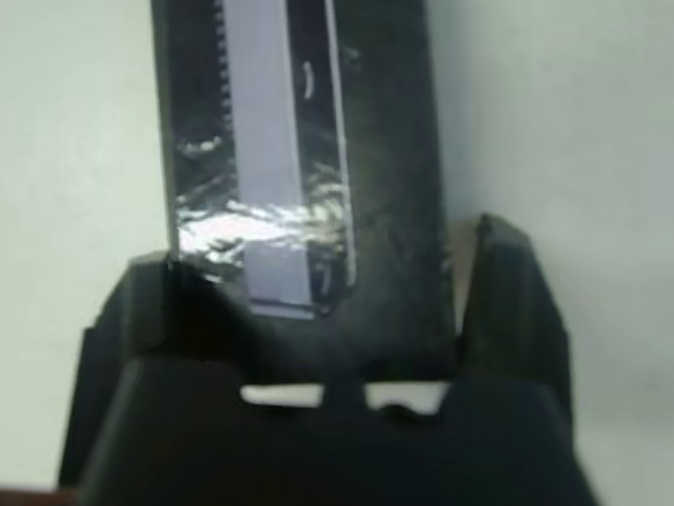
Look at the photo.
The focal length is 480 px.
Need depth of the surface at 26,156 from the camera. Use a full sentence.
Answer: Seen from the camera, the surface at 26,156 lies at a depth of 0.116 meters.
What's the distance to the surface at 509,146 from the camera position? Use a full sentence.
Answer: The range from the camera to the surface at 509,146 is 0.111 meters.
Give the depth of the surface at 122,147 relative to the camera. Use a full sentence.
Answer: The surface at 122,147 sits 0.114 meters from the camera.
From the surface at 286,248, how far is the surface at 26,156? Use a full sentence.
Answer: The Euclidean distance from the surface at 286,248 to the surface at 26,156 measures 0.076 meters.
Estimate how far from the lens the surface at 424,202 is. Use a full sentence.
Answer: From the look of it, the surface at 424,202 is 0.088 meters from the camera.
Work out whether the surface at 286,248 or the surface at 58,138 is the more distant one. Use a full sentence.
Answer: Of the surface at 286,248 and the surface at 58,138, the one farther from the camera is the surface at 58,138.
